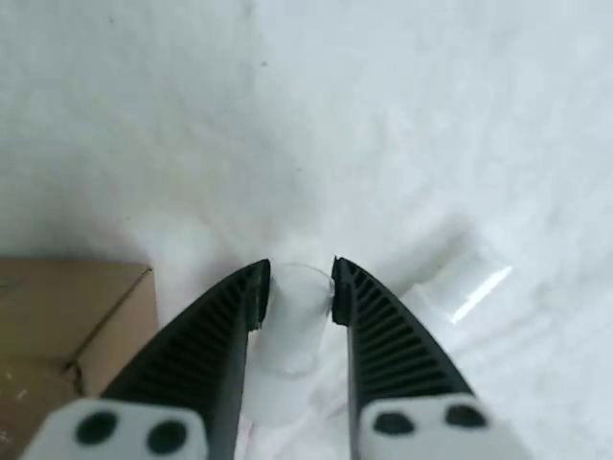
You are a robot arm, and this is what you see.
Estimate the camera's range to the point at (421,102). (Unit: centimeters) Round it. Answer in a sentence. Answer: Looking through the camera, the point at (421,102) is about 13 cm away.
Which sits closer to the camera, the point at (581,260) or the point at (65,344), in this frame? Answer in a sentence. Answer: Between the point at (581,260) and the point at (65,344), the one more in the foreground is the point at (65,344).
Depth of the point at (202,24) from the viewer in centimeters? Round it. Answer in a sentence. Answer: From the lens, the point at (202,24) is about 13 cm away.
